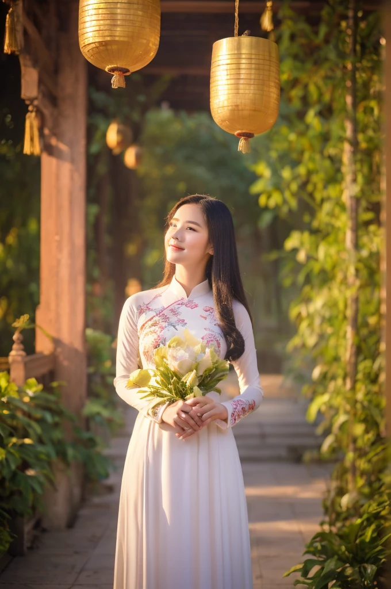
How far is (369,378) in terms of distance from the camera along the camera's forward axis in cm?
418

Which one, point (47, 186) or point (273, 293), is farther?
point (273, 293)

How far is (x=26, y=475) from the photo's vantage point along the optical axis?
3494 mm

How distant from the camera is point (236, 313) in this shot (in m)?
2.43

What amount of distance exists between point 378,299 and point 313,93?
1.48m

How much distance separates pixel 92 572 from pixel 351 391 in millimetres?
1848

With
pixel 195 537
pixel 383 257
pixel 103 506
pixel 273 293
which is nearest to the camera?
pixel 195 537

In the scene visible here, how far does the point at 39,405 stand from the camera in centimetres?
426

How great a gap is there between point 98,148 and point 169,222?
3771 mm

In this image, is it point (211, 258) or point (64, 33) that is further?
point (64, 33)

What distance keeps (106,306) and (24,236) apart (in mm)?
1722

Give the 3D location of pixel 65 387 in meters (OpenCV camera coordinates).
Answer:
(-0.90, 0.65, 4.57)

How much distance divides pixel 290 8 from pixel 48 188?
212 centimetres

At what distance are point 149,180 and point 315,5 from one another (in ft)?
27.8

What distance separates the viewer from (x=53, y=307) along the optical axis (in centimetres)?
452

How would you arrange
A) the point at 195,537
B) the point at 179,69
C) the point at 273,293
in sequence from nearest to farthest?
the point at 195,537 → the point at 179,69 → the point at 273,293

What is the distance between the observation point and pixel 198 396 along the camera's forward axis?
83.7 inches

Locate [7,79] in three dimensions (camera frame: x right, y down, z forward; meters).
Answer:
(-1.14, -1.30, 3.98)

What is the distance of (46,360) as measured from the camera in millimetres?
4336

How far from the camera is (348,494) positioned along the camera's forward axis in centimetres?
392

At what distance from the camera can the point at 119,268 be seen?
8492mm

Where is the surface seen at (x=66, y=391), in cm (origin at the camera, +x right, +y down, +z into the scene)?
(-89, 67, 457)

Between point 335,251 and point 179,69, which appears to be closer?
point 335,251
